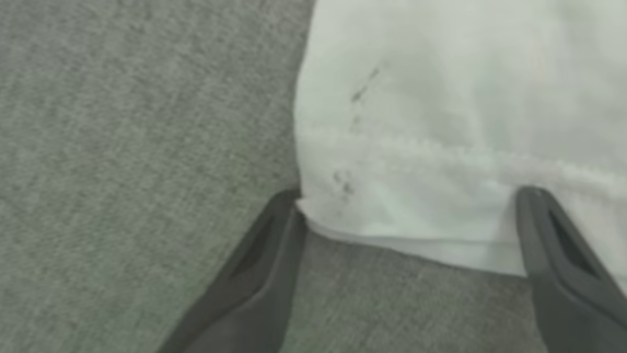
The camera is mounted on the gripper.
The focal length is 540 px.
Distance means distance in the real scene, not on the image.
Prompt: Let me check the distance from the point at column 490, row 110 to the point at column 236, row 202. Reply in plain English.
Response: About 4.8 centimeters, straight-line.

Prompt: What's the distance from my viewpoint to the point at column 393, row 196? Reply in plain English.
Response: Maybe 9.5 centimeters.

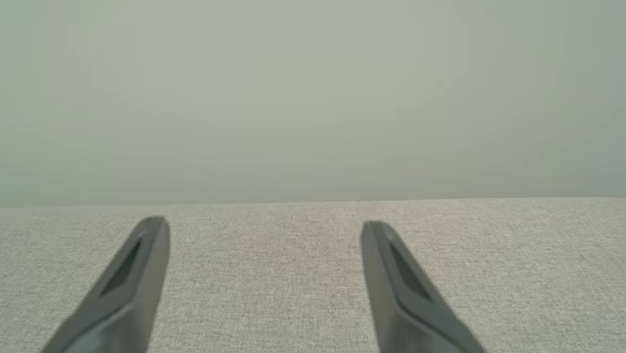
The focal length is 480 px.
Prompt: Let me check the distance from the point at column 50, row 59 to the point at column 187, row 85. Reply in plain English.
Response: About 20.0 centimeters, straight-line.

Prompt: What's the distance from my viewpoint to the point at column 258, row 32? Reply in plain English.
Response: Maybe 60.8 centimeters.

